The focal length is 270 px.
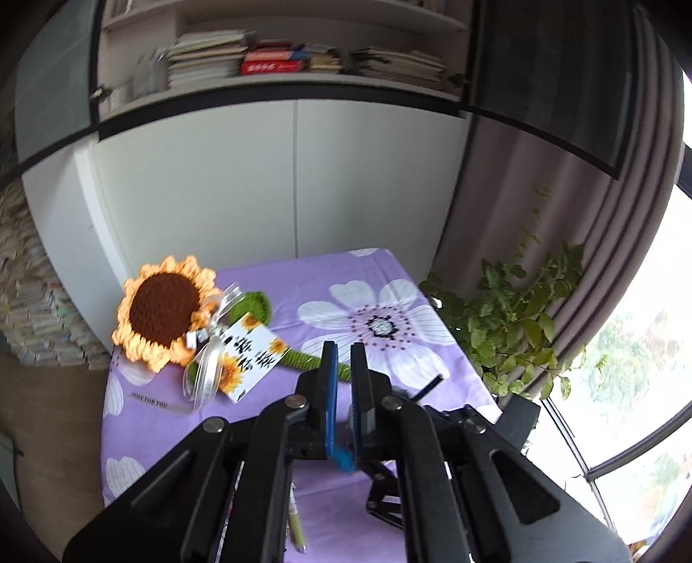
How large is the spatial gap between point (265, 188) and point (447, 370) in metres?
0.57

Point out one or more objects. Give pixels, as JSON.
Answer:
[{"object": "green pen", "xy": [298, 526]}]

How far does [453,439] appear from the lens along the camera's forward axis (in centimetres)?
6.5

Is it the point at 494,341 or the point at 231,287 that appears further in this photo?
the point at 494,341

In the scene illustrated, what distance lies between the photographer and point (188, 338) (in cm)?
31.2

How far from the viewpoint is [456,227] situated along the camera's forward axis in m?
0.93

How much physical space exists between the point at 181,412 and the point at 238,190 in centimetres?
51.2

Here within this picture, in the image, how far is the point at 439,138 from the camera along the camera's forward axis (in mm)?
680

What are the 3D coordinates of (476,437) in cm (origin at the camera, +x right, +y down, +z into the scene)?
(3.6, 4.3, 5.8)

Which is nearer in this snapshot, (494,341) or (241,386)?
(241,386)

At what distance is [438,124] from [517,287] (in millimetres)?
518

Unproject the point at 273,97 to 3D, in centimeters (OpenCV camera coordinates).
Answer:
(-17.0, -42.6, 48.4)

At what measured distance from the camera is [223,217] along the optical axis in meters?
0.62

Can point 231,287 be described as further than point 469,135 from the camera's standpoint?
No

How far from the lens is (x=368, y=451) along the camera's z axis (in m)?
0.07

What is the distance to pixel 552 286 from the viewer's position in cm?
54.4

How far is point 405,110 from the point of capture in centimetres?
59.2

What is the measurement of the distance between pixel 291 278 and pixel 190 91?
0.49 metres
